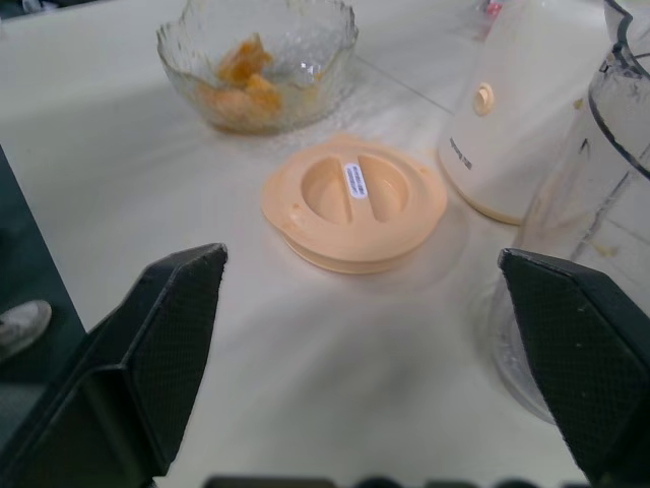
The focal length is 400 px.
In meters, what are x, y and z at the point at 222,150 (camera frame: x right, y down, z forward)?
(-0.091, -0.086, 0.367)

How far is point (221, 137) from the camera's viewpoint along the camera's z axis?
1.246 ft

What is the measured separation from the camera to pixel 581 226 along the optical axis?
0.461ft

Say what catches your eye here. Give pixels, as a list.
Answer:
- scalloped glass bowl (306, 42)

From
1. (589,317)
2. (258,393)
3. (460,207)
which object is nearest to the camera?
(589,317)

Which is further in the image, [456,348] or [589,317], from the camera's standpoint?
[456,348]

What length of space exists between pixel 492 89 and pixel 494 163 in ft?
0.168

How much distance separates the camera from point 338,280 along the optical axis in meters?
0.278

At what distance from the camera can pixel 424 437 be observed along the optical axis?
213mm

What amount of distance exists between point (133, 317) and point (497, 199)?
297 millimetres

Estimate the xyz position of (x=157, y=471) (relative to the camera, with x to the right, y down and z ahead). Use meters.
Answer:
(-0.028, 0.038, 0.066)

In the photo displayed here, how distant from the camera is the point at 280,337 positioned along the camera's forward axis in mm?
249

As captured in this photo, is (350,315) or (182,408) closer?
(182,408)

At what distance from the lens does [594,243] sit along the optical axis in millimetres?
137

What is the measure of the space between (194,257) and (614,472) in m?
0.084

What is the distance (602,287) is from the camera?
0.073m

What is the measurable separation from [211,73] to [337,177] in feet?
0.686

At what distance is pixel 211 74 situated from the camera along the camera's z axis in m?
0.425
